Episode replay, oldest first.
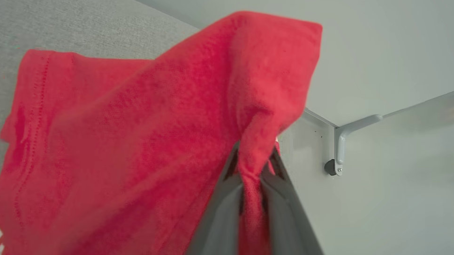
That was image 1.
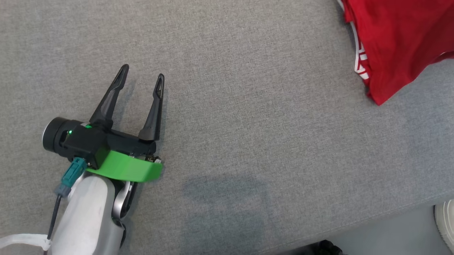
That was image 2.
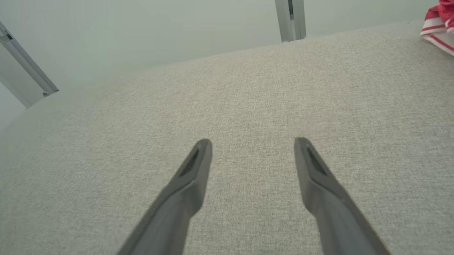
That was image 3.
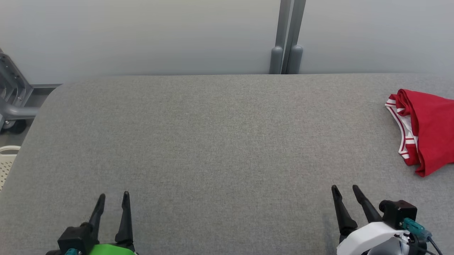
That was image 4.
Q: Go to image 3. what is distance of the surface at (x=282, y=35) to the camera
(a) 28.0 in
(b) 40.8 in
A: a
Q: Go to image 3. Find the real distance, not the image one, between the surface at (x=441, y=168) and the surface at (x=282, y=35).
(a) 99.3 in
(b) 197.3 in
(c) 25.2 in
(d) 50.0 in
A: c
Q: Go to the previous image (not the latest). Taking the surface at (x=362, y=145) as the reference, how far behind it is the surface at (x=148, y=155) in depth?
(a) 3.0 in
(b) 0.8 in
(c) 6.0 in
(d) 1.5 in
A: a
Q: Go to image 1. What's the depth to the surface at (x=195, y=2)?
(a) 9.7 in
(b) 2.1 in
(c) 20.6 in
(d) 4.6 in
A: c
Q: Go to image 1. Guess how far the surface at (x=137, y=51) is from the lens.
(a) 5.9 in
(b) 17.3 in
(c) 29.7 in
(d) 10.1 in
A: d
